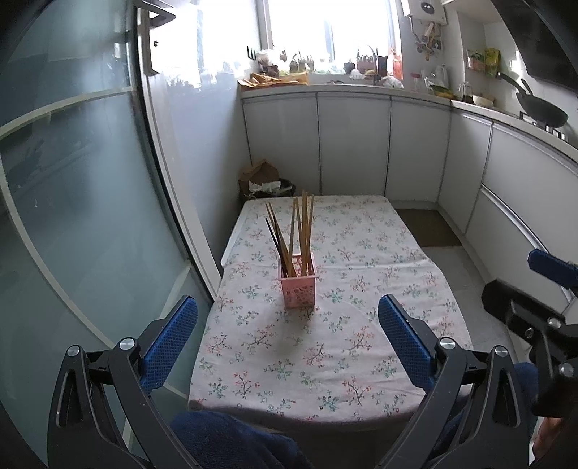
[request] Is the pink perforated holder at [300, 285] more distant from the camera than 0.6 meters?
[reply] no
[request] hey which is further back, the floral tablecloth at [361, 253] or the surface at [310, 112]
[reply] the surface at [310, 112]
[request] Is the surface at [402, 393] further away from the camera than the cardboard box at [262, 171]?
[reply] no
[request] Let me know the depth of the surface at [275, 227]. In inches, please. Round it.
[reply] about 19 inches
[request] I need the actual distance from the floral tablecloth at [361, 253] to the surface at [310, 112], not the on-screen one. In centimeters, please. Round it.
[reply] about 82 centimeters
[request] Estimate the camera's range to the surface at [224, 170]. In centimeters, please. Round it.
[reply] about 89 centimeters
